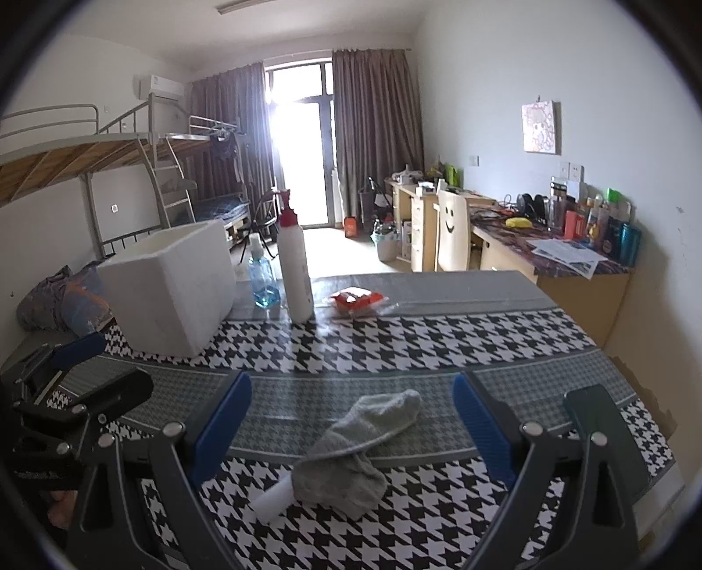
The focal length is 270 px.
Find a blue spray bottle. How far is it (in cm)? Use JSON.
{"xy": [262, 281], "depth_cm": 41.8}
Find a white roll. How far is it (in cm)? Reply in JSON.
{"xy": [274, 500], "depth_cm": 15.5}
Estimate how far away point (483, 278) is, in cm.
48.3
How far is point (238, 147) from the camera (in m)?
2.655
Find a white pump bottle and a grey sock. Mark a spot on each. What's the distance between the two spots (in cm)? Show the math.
White pump bottle: pixel (295, 272), depth ≈ 35.2 cm
Grey sock: pixel (360, 443), depth ≈ 19.5 cm
Gap across the image ≈ 17.2 cm
Depth gap = 35.2 - 19.5 = 15.7 cm
Straight-line distance = √(gap across the image² + depth gap²) = √(17.2² + 15.7²) = 23.3 cm
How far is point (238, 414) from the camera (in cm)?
9.1
